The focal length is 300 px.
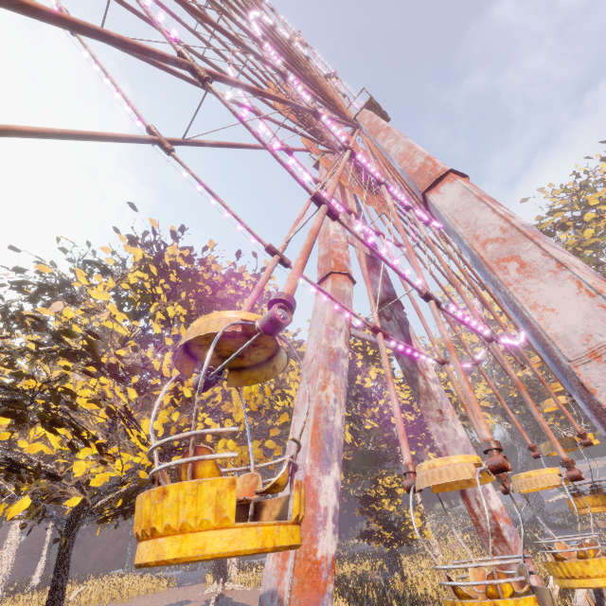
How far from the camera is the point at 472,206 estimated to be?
28.0 ft

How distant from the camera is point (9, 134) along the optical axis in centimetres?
522

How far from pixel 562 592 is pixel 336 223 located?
86.6 feet

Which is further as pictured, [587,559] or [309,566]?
[587,559]

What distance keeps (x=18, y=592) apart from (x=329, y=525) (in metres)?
56.7

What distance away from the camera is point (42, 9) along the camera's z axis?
14.0 feet

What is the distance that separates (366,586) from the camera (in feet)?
87.2

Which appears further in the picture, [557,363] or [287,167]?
[287,167]

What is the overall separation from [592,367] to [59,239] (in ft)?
58.1

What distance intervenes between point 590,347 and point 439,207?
650 cm

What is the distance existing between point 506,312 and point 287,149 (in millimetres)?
15567

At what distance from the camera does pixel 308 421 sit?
8.98 m

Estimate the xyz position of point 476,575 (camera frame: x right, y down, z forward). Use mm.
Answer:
(3445, 5398, 6008)

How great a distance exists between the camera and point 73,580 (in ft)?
138

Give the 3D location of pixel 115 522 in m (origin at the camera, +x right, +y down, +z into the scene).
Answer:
(-31.77, 37.05, 51.22)

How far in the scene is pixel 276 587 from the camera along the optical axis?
21.5 feet

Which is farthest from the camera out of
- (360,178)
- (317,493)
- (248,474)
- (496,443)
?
(360,178)

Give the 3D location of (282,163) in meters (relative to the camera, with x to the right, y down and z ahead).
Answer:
(-0.49, -3.38, 7.32)

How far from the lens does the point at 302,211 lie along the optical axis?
1148cm

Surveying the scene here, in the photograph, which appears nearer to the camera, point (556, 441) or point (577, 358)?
point (577, 358)

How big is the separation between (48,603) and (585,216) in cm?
4047

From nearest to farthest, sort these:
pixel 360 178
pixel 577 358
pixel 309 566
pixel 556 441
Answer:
pixel 577 358
pixel 309 566
pixel 556 441
pixel 360 178

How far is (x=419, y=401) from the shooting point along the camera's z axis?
15141 mm
